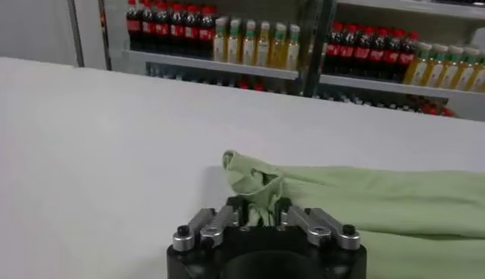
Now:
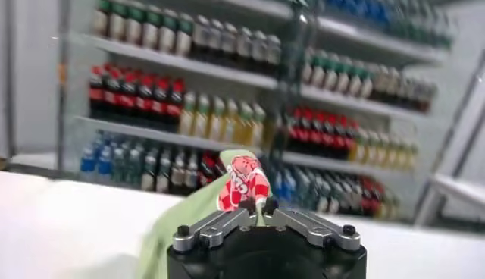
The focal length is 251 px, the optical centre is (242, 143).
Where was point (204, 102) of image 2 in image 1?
[234, 24]
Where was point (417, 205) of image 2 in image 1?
out of view
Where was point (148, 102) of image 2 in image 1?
[181, 29]
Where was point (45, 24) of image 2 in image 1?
out of view
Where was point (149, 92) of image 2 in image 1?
[181, 19]
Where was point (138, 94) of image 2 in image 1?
[171, 21]
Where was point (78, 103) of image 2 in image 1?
[119, 37]
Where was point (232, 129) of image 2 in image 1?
[264, 50]
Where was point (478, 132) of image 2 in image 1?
out of view
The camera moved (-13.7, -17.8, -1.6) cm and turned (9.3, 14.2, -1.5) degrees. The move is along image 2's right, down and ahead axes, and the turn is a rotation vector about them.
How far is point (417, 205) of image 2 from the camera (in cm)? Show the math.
Same point in image 1: out of view, so can't triangulate
Depth ≈ 147.9 cm
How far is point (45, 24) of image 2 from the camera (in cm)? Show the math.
Same point in image 1: out of view, so can't triangulate
Depth ≈ 160.4 cm
